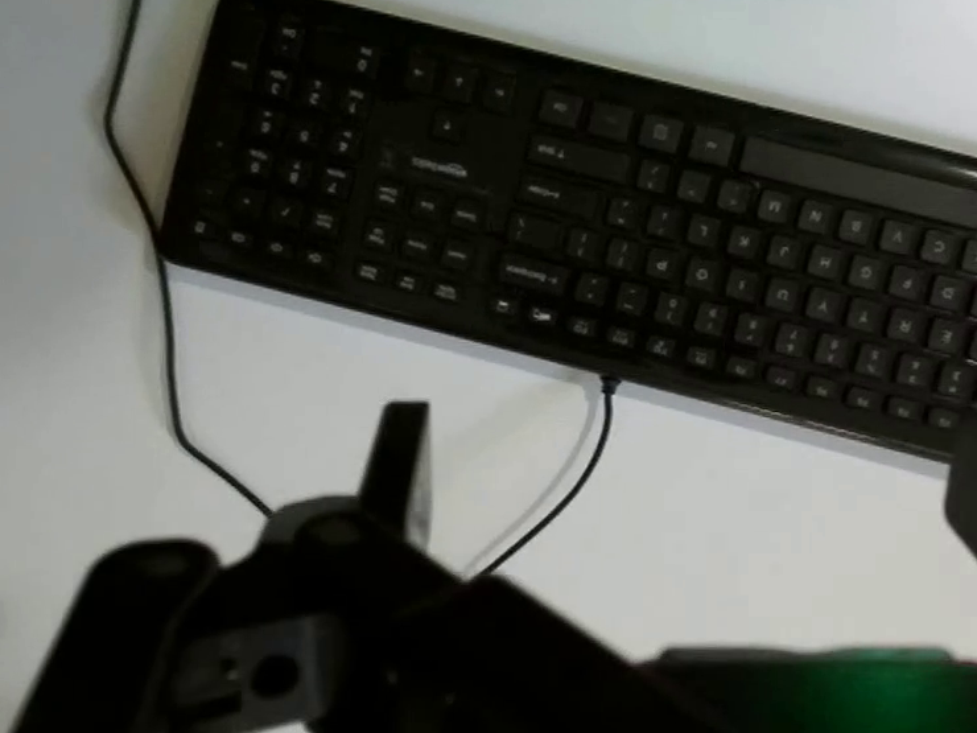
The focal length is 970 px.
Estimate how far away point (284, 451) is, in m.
0.49
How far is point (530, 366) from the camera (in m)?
0.48
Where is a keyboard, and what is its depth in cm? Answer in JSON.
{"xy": [844, 280], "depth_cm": 44.5}
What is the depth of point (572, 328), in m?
0.45
